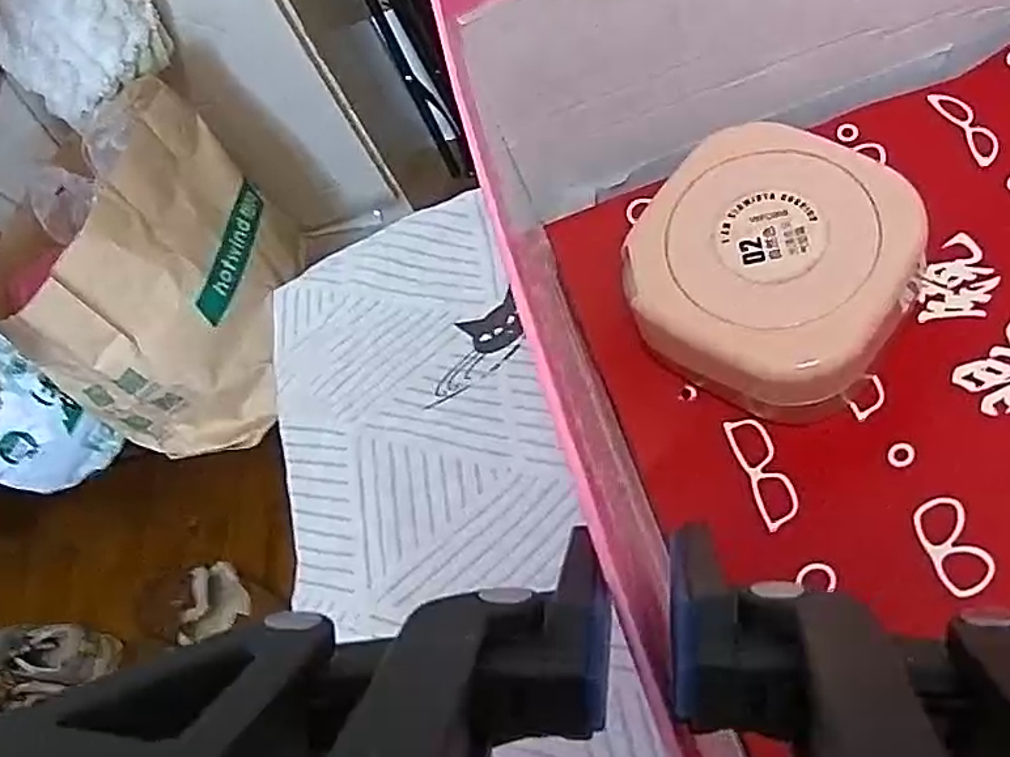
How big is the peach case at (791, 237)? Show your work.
Physical size ≈ 7.6 cm
Edge pixels: (696, 381), (850, 150)
Apparent size = sqrt((850 - 696)^2 + (381 - 150)^2) = 278 px
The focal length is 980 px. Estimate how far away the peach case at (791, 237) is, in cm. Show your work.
Depth = focal length * physical size / apparent size = 980 * 7.6 / 278 = 26.8 cm
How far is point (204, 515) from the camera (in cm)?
116.9
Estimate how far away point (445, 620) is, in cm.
9.8
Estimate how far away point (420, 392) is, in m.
0.309
